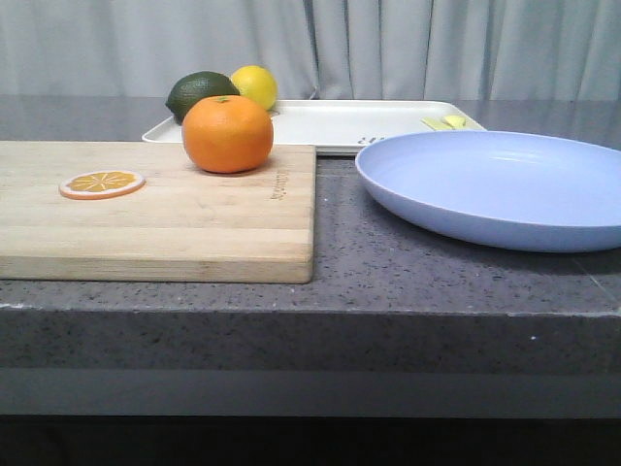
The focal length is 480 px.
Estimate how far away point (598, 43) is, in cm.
78.2
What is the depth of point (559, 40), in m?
0.83
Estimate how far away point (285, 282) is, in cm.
26.3
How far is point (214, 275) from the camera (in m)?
0.26
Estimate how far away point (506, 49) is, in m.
0.79
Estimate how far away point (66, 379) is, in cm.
28.5
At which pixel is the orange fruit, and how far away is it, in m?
(223, 134), 0.362 m
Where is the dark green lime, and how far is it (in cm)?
(192, 88), 58.4 cm
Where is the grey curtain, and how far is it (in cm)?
(312, 49), 80.1 cm
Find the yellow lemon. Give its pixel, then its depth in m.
(253, 83), 0.638 m
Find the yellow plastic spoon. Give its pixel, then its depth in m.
(455, 121), 0.601 m
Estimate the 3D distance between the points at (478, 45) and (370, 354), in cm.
72.5
